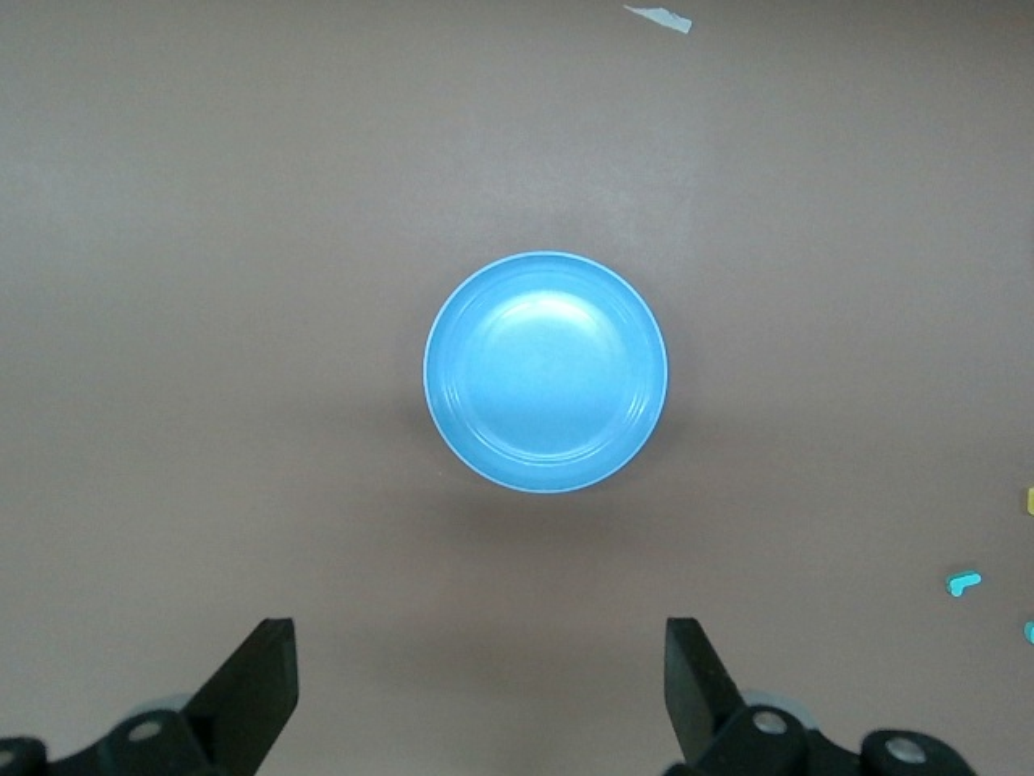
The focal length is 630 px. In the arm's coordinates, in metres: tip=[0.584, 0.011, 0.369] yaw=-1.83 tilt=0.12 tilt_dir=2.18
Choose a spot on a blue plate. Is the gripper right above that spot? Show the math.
Blue plate: pixel (543, 359)
Where the gripper would land: (545, 388)
Error right in the picture ~ -0.001 m
Error up in the picture ~ 0.024 m
Picture right, in the arm's axes = (cos(yaw), sin(yaw)) = (cos(-1.83), sin(-1.83)) = (-0.256, -0.967)
Picture up, in the arm's axes = (-sin(yaw), cos(yaw)) = (0.967, -0.256)
Move = error right * picture right + error up * picture up = -0.001 * (-0.256, -0.967) + 0.024 * (0.967, -0.256) = (0.023, -0.005) m
Goal = tip + move = (0.584, 0.011) + (0.023, -0.005) = (0.607, 0.006) m
Length of the move = sqrt(0.023**2 + (-0.005)**2) = 0.024 m
Lined up (within 0.02 m)? 0.024 >= 0.02, so no
